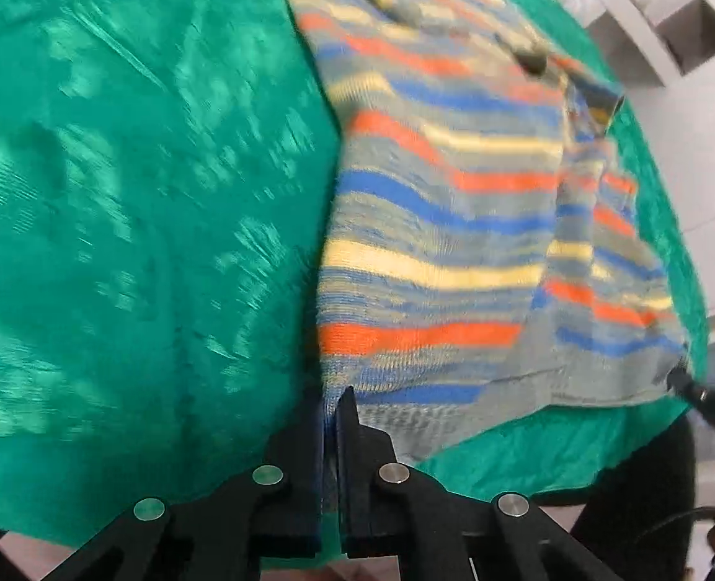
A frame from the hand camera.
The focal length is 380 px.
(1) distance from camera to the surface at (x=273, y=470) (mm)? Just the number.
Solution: 76
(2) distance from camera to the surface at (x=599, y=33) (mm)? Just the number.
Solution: 1669
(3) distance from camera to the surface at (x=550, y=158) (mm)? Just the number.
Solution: 214
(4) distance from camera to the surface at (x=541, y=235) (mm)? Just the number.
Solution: 185
